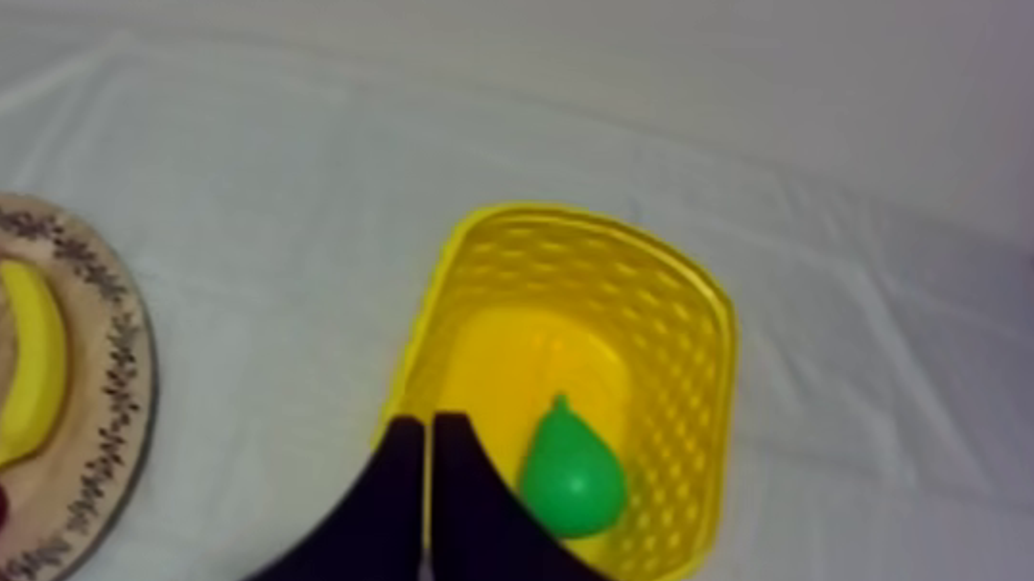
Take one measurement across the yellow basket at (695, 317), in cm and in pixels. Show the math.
Real span ≈ 18.5 cm
Edges: (430, 279), (724, 465)
Span in the image = sqrt((724 - 430)^2 + (465 - 279)^2) = 348 px
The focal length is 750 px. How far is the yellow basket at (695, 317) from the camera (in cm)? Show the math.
Depth = focal length * real span / span in the image = 750 * 18.5 / 348 = 39.9 cm
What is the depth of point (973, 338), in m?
0.557
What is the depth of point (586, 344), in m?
0.497
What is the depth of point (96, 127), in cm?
52.8
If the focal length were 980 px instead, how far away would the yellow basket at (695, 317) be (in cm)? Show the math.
Depth = focal length * real span / span in the image = 980 * 18.5 / 348 = 52.1 cm
